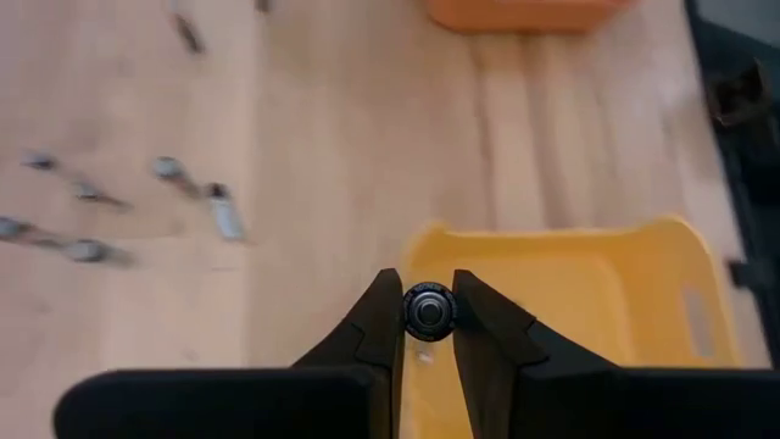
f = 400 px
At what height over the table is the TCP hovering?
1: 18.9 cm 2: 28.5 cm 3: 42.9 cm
1: 18.9 cm
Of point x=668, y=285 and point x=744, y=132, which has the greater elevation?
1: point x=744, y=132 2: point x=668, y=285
2: point x=668, y=285
